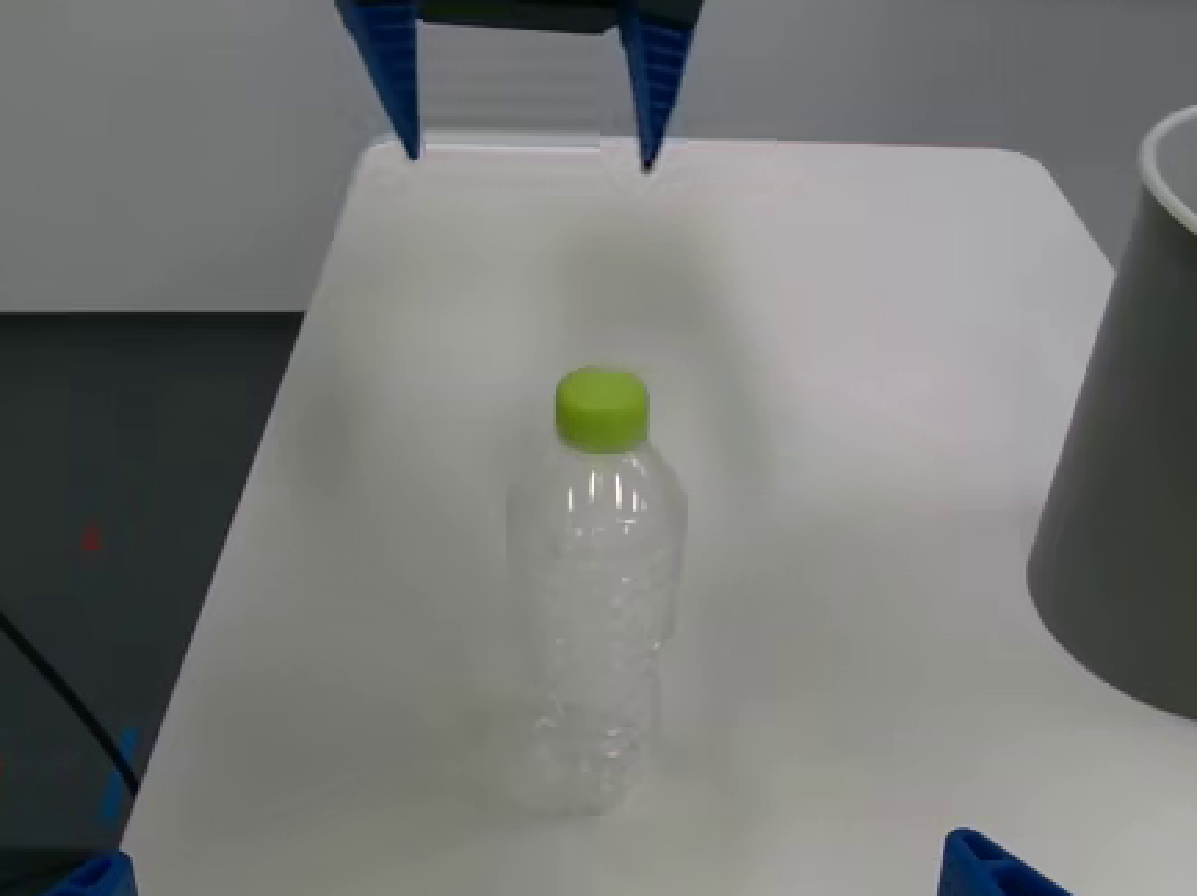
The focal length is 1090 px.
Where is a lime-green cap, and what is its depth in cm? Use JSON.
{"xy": [584, 413], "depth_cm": 32.4}
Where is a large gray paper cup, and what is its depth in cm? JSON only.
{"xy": [1123, 554], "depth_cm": 47.7}
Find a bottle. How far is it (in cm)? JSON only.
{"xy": [595, 540], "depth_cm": 34.1}
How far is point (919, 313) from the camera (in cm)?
72.4
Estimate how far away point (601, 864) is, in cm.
42.6
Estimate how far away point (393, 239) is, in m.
0.753
